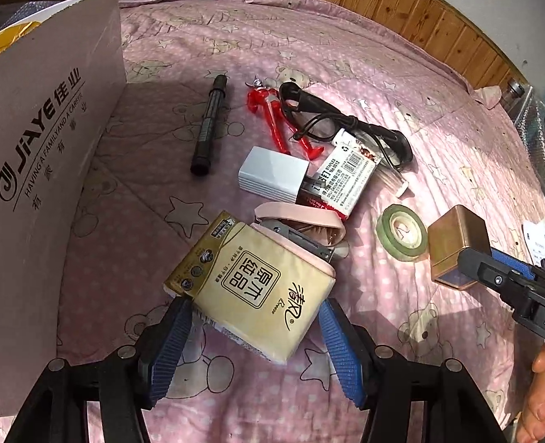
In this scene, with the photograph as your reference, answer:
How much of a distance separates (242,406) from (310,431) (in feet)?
0.145

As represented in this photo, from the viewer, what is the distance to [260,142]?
8.13 inches

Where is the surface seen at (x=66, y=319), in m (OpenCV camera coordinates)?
(-0.123, 0.058, 0.107)

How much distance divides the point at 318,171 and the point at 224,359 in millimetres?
143

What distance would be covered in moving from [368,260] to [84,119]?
0.762 feet

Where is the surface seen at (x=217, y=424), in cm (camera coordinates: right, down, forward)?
(-2.7, 10.5, 10.0)

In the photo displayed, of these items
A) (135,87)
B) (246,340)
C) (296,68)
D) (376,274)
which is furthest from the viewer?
(296,68)

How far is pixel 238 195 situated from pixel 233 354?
0.344 ft

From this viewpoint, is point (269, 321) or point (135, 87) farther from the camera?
point (135, 87)

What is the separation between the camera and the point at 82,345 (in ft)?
0.339

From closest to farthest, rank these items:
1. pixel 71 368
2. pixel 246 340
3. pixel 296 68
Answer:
pixel 71 368, pixel 246 340, pixel 296 68

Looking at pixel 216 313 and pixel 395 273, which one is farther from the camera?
pixel 395 273

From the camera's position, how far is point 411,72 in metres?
0.443

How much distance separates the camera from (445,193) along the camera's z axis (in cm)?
24.2

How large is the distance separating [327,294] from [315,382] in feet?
0.181

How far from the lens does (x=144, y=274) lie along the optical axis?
0.135 meters

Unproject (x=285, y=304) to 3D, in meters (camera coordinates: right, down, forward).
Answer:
(0.006, 0.040, 0.118)

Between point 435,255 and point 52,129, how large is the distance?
0.285m

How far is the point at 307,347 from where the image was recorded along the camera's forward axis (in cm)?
13.5

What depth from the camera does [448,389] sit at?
52 mm

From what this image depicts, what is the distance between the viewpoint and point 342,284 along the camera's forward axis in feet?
0.523

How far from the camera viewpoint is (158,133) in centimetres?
19.1
